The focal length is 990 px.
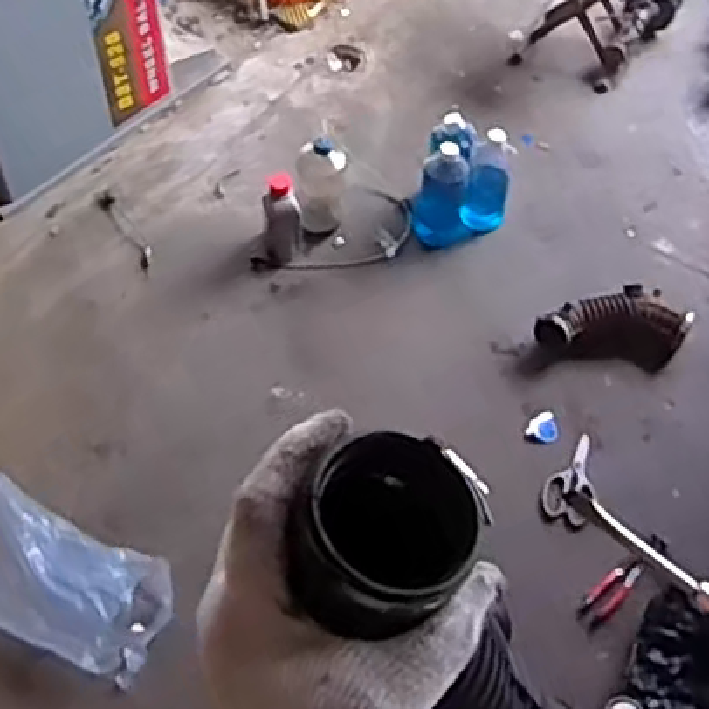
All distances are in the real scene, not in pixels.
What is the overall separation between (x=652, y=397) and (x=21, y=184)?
139.2 centimetres

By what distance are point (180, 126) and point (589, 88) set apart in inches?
38.92

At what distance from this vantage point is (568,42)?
239.1 centimetres

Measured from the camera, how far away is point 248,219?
7.057 ft

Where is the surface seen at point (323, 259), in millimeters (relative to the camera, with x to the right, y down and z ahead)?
(-65, -204, 2116)

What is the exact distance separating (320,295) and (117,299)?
0.42 metres

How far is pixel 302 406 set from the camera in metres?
1.95

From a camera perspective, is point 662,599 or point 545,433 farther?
point 545,433

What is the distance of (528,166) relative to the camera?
215.9cm

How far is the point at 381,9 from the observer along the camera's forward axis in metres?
2.51

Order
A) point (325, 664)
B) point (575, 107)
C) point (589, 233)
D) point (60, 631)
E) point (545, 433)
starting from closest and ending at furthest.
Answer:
point (325, 664)
point (60, 631)
point (545, 433)
point (589, 233)
point (575, 107)

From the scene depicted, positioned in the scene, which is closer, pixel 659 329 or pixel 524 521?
pixel 524 521

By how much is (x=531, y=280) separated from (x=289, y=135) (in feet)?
2.15

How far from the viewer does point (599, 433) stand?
1923 millimetres

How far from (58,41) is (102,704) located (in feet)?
4.16

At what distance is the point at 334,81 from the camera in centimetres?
239.4

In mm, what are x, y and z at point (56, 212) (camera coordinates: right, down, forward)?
(-661, -317, 2193)

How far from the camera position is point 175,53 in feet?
7.55

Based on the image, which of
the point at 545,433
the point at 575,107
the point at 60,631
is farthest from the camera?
the point at 575,107

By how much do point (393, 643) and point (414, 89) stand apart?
6.806ft

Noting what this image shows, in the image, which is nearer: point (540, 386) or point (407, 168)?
point (540, 386)

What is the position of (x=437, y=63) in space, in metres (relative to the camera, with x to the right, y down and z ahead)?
(0.203, -0.713, 2.395)

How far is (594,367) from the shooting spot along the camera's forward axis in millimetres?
1972
